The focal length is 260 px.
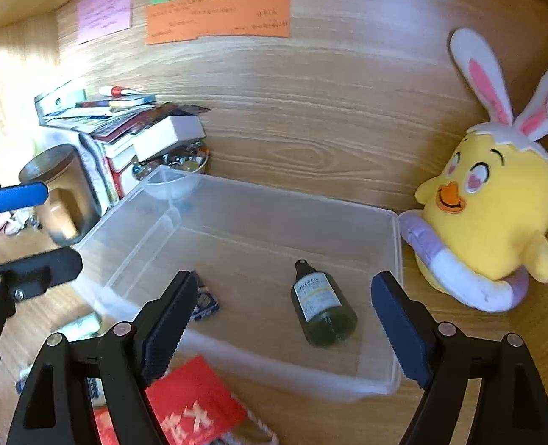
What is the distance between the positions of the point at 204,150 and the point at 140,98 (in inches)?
5.03

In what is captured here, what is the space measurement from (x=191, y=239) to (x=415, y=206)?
295mm

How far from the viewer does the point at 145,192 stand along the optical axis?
0.254 metres

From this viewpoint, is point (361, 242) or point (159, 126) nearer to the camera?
point (361, 242)

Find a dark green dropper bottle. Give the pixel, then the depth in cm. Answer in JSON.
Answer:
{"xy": [324, 314], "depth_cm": 17.3}

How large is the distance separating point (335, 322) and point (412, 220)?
12.2cm

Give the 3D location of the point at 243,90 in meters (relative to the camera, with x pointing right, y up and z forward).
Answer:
(-0.040, 0.164, 0.297)

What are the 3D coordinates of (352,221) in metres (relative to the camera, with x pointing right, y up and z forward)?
(0.074, 0.000, 0.239)

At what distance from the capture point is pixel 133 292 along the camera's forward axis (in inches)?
9.37

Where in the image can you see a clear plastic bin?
(393, 266)

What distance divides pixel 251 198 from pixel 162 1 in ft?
0.976

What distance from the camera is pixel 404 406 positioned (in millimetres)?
156

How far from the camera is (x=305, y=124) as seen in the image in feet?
0.998

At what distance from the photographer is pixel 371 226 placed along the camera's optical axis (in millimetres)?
236

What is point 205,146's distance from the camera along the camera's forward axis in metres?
0.362

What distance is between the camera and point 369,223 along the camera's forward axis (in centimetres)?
23.5

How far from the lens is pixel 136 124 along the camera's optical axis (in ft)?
0.884

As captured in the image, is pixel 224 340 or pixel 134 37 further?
pixel 134 37

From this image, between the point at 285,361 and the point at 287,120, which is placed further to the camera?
the point at 287,120
